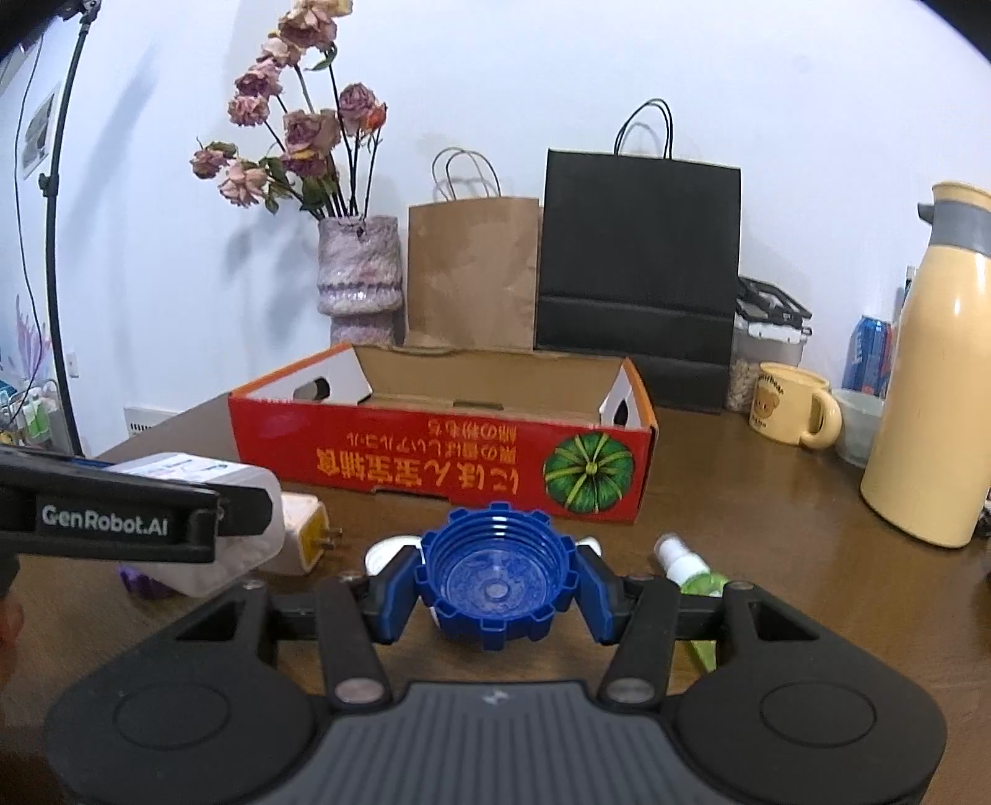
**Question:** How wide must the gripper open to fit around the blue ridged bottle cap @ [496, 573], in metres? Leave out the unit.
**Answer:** 0.046

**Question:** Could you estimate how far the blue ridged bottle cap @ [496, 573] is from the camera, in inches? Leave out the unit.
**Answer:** 5.6

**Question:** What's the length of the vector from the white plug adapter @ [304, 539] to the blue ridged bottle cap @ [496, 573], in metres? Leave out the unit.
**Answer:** 0.142

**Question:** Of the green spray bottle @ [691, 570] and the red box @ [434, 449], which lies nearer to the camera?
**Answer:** green spray bottle

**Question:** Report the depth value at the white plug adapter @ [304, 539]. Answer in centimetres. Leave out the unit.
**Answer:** 23.6

